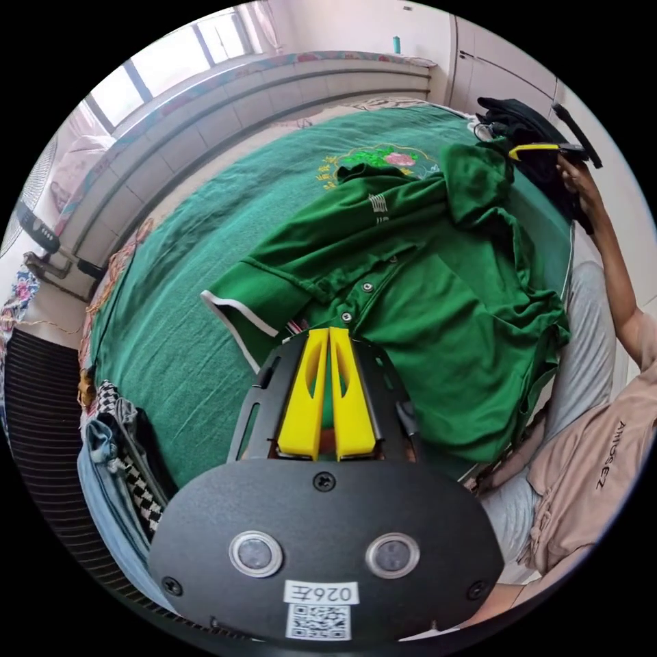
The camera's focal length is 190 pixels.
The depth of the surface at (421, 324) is 8.3 inches.
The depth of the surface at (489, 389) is 7.1 inches.
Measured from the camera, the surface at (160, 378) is 9.9 inches away.
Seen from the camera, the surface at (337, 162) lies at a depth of 12.6 inches.
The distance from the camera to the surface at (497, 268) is 8.6 inches.
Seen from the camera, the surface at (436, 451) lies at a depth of 7.0 inches.
